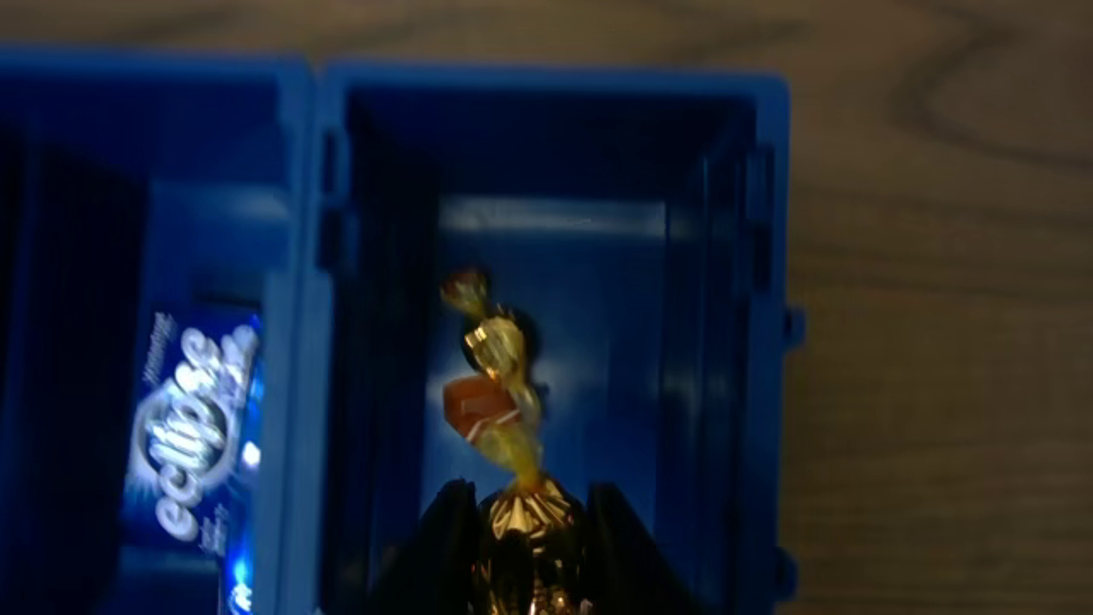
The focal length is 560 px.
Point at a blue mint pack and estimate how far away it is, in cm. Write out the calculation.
Pixel: (192, 477)
Edges: (186, 552), (200, 305)
Size in the image = √((200 - 186)² + (552 - 305)²) = 247 px
Real size ≈ 7.5 cm
Distance = focal length · real size / size in the image = 560 · 7.5 / 247 = 17.0 cm
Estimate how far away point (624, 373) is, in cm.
19.4
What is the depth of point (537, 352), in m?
0.19
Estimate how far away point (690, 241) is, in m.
0.16
